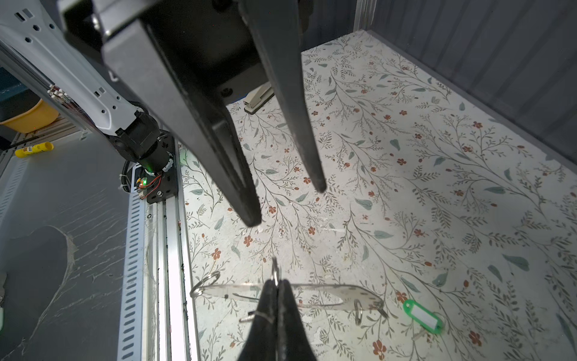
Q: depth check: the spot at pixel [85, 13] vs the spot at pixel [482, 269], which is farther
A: the spot at pixel [482, 269]
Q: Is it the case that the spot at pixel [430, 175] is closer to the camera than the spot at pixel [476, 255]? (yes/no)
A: no
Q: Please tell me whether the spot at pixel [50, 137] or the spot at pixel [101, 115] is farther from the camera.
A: the spot at pixel [50, 137]
